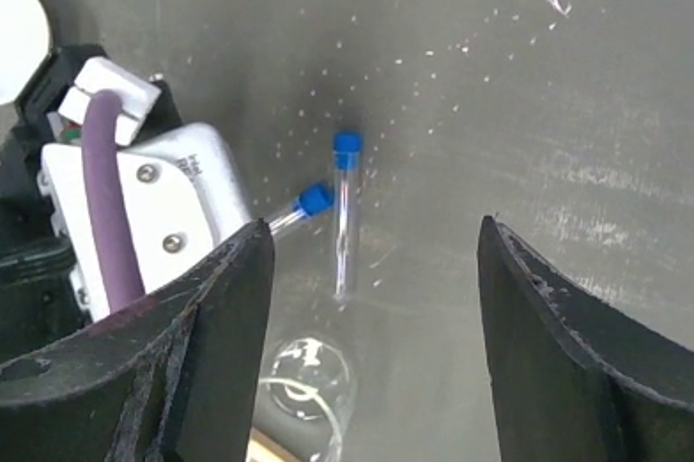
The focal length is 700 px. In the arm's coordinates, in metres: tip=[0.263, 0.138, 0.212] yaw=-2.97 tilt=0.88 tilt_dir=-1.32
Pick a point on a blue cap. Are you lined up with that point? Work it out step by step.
Blue cap: pixel (316, 199)
Spot straight below the gripper: (419, 185)
Gap right in the image ≈ -0.050 m
Gap up in the image ≈ -0.007 m
Image right, in the arm's axes = (cos(yaw), sin(yaw)) = (cos(-2.97), sin(-2.97)) = (-0.985, -0.171)
Image up, in the arm's axes = (-sin(yaw), cos(yaw)) = (0.171, -0.985)
Move = gap right × image right + gap up × image up = -0.050 × (-0.985, -0.171) + (-0.007) × (0.171, -0.985) = (0.048, 0.015) m
Goal = tip + move = (0.263, 0.138) + (0.048, 0.015) = (0.311, 0.153) m
Distance to move = √(0.048² + 0.015²) = 0.050 m
Lined up (within 0.02 m)? 0.050 ≥ 0.02, so no
